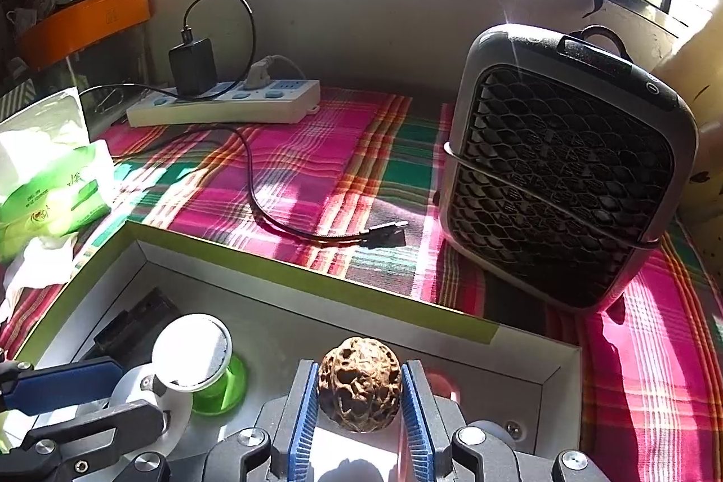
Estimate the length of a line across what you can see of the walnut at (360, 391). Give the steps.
Actual size ≈ 3.1 cm
Edges: (360, 337), (360, 432)
Apparent size = 432 - 337 = 95 px
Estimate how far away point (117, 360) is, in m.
0.133
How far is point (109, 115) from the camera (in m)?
0.398
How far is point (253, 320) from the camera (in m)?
0.166
